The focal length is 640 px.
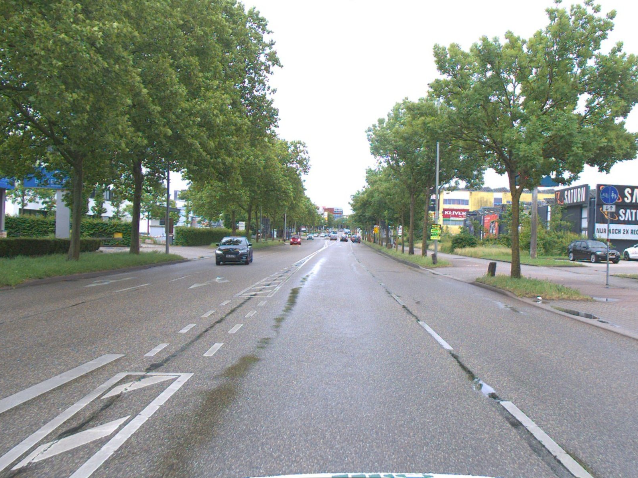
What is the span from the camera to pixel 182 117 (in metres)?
25.2

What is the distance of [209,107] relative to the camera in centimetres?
2544

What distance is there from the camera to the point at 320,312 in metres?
12.9

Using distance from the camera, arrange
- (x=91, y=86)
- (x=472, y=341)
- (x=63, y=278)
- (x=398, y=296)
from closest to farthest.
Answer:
(x=472, y=341) → (x=398, y=296) → (x=91, y=86) → (x=63, y=278)

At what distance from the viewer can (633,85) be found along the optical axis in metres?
18.5

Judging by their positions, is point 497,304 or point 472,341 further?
point 497,304

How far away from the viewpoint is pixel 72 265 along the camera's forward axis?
78.9ft

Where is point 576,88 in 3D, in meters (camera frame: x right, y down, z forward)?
(7.60, -4.23, 18.63)

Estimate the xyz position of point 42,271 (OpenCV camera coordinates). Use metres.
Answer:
(-9.00, 1.00, 21.44)

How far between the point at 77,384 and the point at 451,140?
15090mm

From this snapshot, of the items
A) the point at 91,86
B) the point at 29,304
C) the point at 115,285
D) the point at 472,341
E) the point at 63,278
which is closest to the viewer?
the point at 472,341

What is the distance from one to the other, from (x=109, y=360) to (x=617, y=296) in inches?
551

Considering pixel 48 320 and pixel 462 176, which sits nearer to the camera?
pixel 48 320

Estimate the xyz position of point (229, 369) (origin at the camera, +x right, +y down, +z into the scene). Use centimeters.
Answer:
(-102, 143, 745)

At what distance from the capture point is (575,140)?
17.1 metres

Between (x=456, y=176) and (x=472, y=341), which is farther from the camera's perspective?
(x=456, y=176)

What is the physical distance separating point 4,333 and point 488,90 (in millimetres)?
15267

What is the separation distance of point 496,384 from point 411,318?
18.3 feet

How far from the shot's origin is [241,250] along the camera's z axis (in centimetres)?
3419

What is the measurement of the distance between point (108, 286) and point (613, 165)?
16.6 meters

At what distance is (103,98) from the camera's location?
67.4 ft

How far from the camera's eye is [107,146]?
21048 millimetres

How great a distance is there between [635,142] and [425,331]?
11.1 meters
